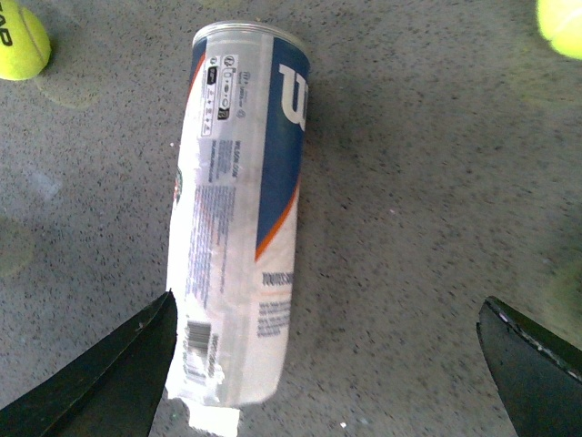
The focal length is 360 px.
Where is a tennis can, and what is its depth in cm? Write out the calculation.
Pixel: (238, 228)
Endpoints: (170, 223), (296, 233)
Apparent size = sqrt((296 - 170)^2 + (233 - 223)^2) = 126 px
Physical size ≈ 7.1 cm
Depth = focal length * physical size / apparent size = 360 * 7.1 / 126 = 20.3 cm
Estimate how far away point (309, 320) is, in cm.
23.9
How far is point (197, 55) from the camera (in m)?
0.206
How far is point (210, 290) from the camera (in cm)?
18.4
